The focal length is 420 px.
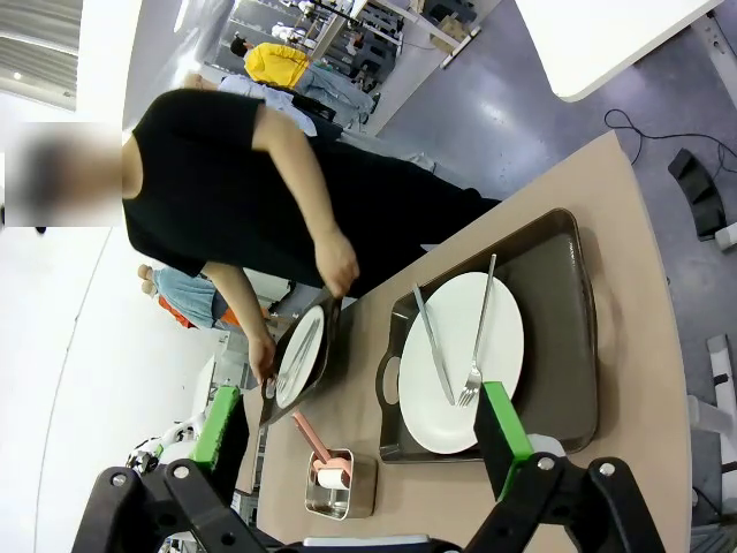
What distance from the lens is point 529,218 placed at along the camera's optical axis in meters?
0.555

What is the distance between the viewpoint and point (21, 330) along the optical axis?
3572 mm

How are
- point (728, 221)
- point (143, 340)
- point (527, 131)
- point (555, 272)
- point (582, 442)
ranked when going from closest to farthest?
point (582, 442) < point (555, 272) < point (728, 221) < point (527, 131) < point (143, 340)

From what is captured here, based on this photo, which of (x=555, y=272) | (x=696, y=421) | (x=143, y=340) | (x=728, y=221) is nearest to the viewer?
(x=555, y=272)

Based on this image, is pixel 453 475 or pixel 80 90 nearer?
pixel 453 475

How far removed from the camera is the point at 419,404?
61.2cm

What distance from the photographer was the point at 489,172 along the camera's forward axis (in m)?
2.068

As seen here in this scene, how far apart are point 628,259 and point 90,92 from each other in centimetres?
471.6

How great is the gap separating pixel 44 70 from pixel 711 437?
6043 millimetres

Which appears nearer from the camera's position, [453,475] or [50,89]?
[453,475]

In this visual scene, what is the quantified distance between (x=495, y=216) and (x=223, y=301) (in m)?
3.703

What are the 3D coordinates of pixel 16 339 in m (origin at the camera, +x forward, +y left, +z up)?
(3.504, 4.019, -0.631)

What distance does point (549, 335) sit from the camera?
457 mm

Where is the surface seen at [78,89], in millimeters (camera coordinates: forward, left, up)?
(3262, 3033, 2027)

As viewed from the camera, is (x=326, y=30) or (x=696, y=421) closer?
(x=696, y=421)

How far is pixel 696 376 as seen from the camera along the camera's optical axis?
913mm

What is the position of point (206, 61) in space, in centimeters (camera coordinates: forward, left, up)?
(425.3, 195.2, 265.8)

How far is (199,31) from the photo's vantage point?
3.634 metres

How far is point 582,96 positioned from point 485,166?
1645 millimetres

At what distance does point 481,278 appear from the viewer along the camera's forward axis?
0.572 metres

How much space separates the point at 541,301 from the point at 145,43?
12.999 feet

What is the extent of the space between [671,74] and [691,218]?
25.36 inches

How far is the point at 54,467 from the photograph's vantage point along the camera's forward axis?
11.013 feet
